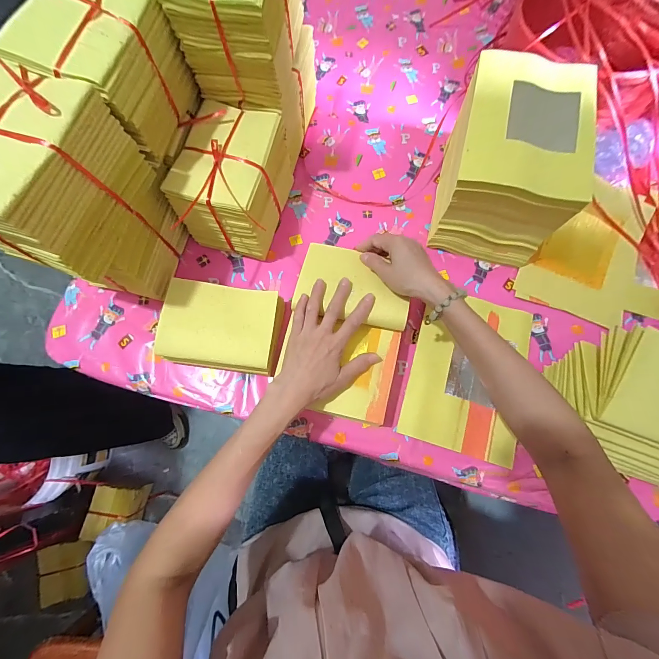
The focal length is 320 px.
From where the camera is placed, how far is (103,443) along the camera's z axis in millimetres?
982

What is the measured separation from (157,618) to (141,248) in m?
0.403

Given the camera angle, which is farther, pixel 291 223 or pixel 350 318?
pixel 291 223

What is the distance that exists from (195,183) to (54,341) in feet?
1.082

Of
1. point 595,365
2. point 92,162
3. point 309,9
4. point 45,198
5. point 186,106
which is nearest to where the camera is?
point 45,198

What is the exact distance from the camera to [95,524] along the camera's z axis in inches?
39.26

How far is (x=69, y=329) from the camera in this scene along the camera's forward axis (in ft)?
1.642

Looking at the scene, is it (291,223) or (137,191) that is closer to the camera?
(137,191)

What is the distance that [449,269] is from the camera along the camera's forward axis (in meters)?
0.523

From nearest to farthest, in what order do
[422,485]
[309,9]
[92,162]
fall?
[92,162], [422,485], [309,9]

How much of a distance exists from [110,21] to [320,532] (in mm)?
669

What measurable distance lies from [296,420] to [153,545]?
0.214 m

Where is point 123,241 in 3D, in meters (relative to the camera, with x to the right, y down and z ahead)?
(-0.257, -0.110, 0.397)

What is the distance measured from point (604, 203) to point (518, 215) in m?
0.227

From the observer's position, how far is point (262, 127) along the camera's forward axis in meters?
0.447

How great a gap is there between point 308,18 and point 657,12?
1.943 feet

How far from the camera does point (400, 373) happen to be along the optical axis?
0.484 meters

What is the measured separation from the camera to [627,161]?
492 mm

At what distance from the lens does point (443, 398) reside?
0.456m

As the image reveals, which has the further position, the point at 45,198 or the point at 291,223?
the point at 291,223

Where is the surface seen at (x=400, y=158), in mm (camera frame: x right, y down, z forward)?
(130, -314, 583)

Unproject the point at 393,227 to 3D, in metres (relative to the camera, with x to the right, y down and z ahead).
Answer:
(0.111, -0.176, 0.547)

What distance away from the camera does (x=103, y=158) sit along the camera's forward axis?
0.338 metres
